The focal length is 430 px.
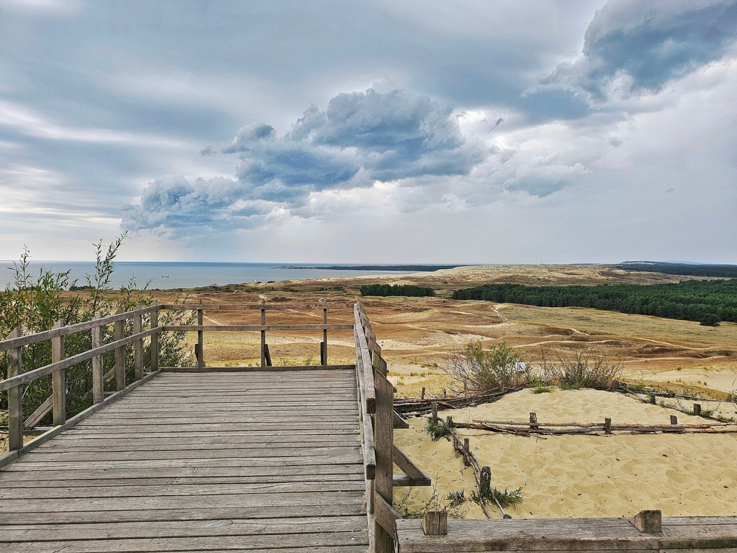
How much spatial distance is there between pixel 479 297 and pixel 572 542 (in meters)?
54.2

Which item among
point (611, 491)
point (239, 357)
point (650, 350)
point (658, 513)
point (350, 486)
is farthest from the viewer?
point (650, 350)

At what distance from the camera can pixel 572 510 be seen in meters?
5.41

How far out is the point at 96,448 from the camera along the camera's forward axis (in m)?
4.66

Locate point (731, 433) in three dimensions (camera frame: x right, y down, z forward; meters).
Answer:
(6.60, 2.86, 7.82)

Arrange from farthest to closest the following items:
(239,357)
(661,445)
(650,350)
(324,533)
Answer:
(650,350), (239,357), (661,445), (324,533)

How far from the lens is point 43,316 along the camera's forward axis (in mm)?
7445

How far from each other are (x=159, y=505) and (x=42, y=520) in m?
0.84

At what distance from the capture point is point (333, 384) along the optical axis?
7250 mm

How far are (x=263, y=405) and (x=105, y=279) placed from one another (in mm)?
4572

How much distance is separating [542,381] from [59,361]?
11.4 metres

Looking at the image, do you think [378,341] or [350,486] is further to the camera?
[378,341]

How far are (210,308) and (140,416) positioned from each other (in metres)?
2.77

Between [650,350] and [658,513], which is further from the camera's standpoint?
[650,350]

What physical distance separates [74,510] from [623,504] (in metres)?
6.16

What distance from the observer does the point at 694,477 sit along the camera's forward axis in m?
6.27

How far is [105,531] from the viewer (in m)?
3.20

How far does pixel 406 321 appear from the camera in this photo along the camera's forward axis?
34.1 metres

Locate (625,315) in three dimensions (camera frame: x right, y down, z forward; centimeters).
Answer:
(2393, 363, 4000)

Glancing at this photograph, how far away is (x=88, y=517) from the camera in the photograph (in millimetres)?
3383

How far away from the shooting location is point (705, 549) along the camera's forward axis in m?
1.71

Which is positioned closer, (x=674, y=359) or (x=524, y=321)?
(x=674, y=359)

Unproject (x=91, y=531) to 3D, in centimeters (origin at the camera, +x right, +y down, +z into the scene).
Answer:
(-207, 190, 321)
